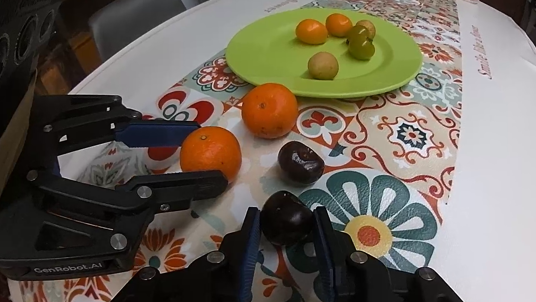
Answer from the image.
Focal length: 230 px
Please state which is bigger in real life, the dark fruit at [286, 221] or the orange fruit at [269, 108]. orange fruit
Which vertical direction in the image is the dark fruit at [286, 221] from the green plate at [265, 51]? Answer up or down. down
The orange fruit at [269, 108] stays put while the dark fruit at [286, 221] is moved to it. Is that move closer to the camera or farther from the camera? farther
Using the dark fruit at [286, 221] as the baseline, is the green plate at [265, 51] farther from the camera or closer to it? farther
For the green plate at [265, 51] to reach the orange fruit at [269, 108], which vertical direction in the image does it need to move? down
